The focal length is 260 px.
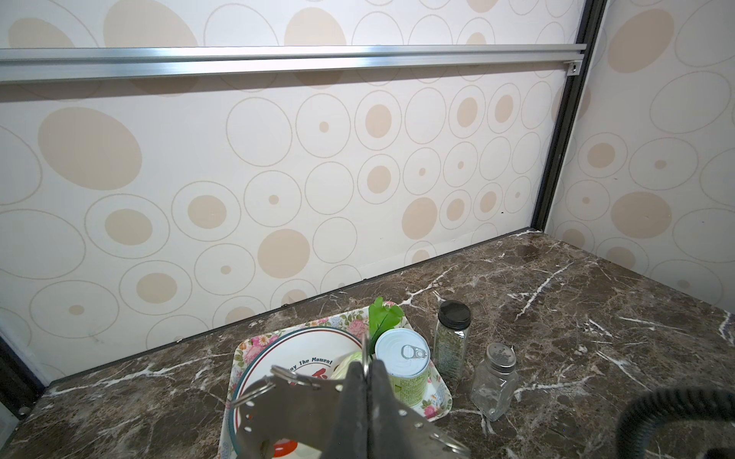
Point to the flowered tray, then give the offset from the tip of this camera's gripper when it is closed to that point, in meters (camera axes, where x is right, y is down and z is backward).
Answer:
[439, 391], offset (0.107, 0.161, -0.266)

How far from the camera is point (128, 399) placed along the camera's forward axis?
385mm

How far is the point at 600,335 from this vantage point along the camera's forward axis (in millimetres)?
434

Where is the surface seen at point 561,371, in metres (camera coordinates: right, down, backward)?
(0.295, 0.199, -0.383)

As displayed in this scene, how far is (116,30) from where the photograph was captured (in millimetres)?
325

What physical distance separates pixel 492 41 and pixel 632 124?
0.374 metres

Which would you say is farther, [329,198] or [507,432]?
[329,198]

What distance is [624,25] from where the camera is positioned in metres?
0.567

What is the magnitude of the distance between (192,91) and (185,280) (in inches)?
11.99

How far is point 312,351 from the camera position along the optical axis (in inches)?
16.60

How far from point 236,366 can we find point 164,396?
0.106m

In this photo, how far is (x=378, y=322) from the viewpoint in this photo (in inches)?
15.09

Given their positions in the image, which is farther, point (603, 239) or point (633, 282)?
point (603, 239)

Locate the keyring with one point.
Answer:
(285,374)

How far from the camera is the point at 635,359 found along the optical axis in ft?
1.288

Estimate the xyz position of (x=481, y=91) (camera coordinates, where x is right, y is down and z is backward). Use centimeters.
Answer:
(26.5, -29.2, -58.0)

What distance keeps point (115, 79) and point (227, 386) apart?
1.423 ft

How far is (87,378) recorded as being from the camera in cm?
41.9

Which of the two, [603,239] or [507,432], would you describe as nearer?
[507,432]
